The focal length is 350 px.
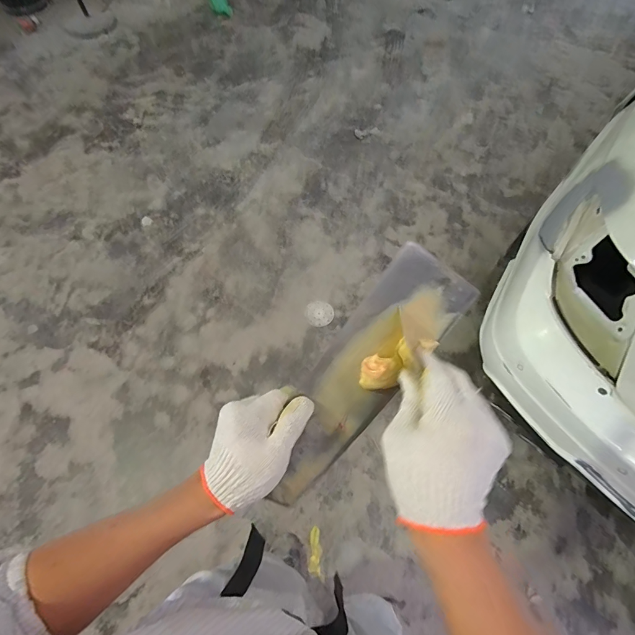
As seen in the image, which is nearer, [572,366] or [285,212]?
[572,366]

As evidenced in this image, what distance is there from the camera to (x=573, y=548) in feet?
4.21

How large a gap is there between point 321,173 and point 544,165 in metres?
1.42

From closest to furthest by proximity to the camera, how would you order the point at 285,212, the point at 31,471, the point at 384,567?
the point at 384,567 < the point at 31,471 < the point at 285,212

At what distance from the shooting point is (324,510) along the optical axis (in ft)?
4.35

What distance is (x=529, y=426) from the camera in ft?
3.68

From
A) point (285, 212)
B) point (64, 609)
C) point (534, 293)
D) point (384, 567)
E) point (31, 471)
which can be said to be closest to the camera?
point (64, 609)

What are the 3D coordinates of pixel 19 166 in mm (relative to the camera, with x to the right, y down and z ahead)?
(-1824, -924, 2170)

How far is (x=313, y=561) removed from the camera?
1.27m

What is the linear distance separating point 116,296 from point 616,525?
7.666 feet

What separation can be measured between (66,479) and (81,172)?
1782 millimetres

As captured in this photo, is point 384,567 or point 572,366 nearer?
point 572,366

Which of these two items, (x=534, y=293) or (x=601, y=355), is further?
(x=534, y=293)

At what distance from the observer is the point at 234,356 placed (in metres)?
1.66

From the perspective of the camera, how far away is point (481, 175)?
2214 mm

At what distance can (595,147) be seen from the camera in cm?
126.2

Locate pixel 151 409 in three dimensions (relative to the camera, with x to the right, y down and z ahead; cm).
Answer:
(-70.9, 39.4, 151.6)

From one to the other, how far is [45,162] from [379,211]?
6.784ft

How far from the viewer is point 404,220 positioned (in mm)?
2042

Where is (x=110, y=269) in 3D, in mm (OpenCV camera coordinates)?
(-1057, -245, 1807)

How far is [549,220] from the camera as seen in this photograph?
1145 mm

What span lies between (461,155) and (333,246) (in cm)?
112.3

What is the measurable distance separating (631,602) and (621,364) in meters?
0.98
